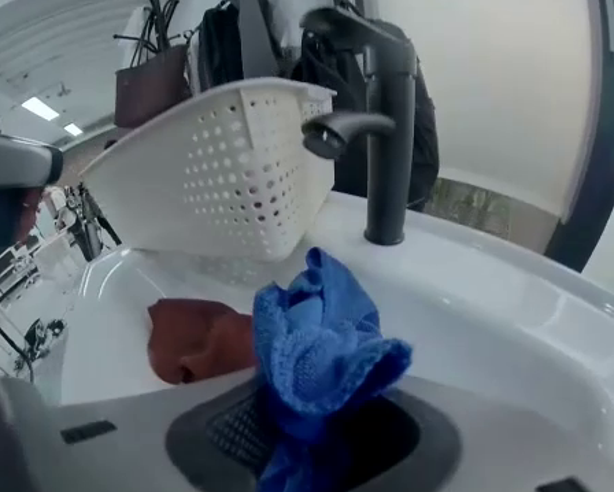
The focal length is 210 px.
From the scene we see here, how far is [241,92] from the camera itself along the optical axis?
10.5 cm

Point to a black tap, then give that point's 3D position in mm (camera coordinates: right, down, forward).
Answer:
(376, 124), at (48, -87, 133)

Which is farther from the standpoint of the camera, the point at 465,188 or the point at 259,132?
the point at 465,188

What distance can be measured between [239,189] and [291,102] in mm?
85

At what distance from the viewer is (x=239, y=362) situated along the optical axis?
209 millimetres

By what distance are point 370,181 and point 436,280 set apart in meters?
0.11

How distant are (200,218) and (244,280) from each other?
178mm

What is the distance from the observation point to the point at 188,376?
17.6 cm

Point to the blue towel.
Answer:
(321, 343)

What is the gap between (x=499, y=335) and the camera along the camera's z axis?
111 millimetres

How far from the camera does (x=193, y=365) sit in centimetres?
17.6

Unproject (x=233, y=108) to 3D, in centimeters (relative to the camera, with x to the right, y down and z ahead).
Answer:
(-4.4, -8.3, 11.1)

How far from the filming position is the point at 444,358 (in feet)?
0.48

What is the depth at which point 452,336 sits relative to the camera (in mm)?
139

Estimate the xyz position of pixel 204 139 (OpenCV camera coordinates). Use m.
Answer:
(-0.069, -0.074, 0.127)

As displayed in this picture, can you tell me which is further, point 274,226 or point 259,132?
point 274,226

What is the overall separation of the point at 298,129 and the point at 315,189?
0.08m

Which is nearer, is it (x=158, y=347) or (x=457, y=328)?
(x=457, y=328)

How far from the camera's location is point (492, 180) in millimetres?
671
